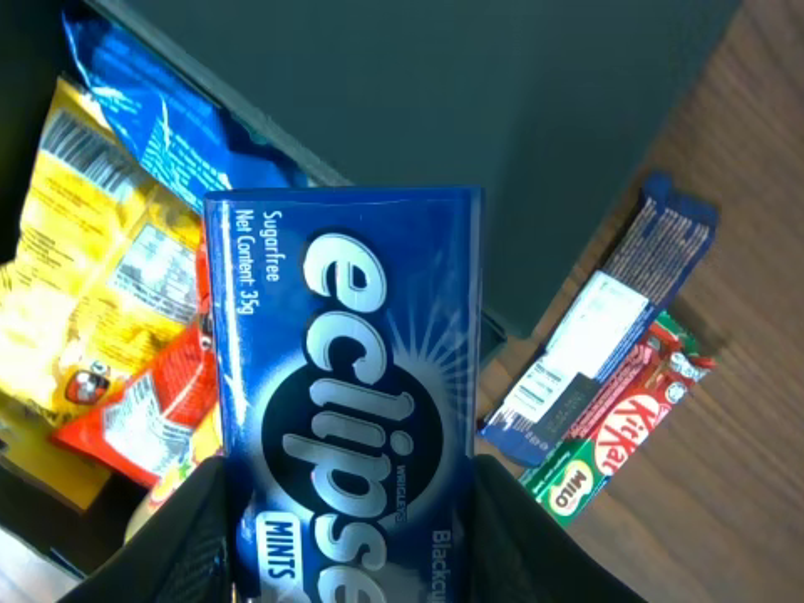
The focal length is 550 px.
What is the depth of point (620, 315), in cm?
23.6
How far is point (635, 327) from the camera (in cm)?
23.6
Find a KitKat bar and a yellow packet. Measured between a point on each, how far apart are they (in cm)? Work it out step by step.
KitKat bar: at (660, 369), depth ≈ 24.2 cm
Yellow packet: at (57, 324), depth ≈ 22.8 cm
Offset across the image ≈ 26.4 cm
Depth offset = 24.2 - 22.8 = 1.4 cm
Total distance = √(offset across the image² + depth offset²) = √(26.4² + 1.4²) = 26.4 cm
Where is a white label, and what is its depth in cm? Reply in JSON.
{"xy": [277, 525], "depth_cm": 7.7}
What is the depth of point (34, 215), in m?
0.222
